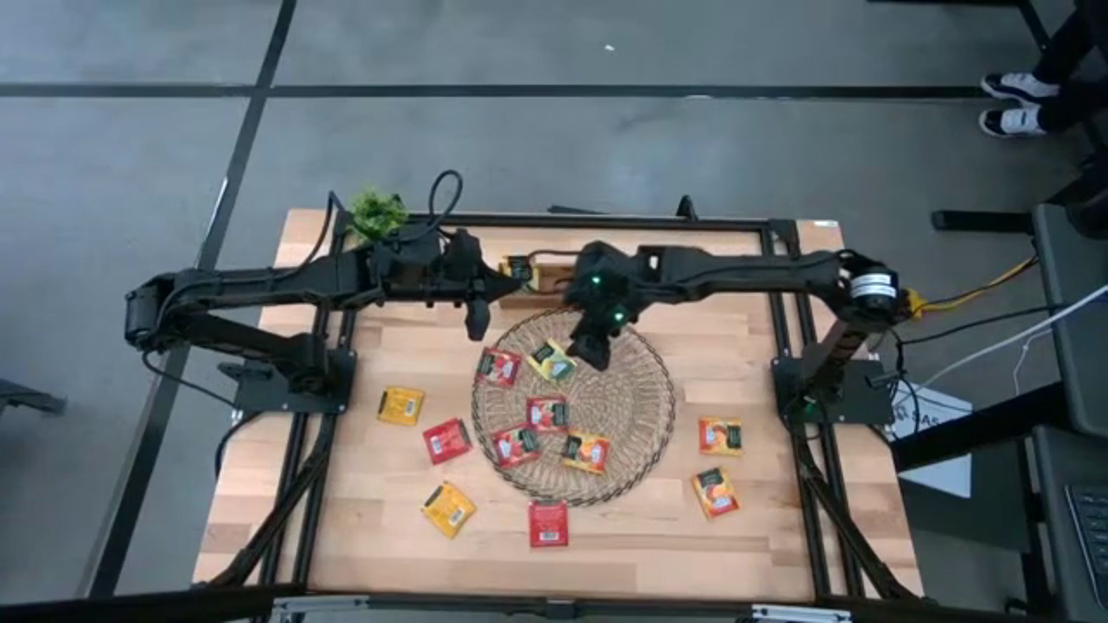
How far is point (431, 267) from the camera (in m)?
0.778
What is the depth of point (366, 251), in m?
0.754
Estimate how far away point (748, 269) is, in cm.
71.5
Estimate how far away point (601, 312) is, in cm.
84.4
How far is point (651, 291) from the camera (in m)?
0.757
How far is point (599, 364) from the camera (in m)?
0.825
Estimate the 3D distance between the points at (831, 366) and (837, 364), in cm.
1.1
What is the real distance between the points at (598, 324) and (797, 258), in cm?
30.4
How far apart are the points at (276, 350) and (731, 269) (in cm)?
69.3
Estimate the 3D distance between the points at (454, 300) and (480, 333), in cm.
7.1
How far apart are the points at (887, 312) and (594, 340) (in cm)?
38.5
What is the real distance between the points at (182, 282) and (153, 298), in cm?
6.9
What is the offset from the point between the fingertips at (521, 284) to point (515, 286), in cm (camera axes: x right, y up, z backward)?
-1.0, -0.3, 1.5
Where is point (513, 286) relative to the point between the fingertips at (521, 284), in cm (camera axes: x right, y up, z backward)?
-1.2, -0.3, 1.7
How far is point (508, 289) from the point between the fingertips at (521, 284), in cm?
2.8
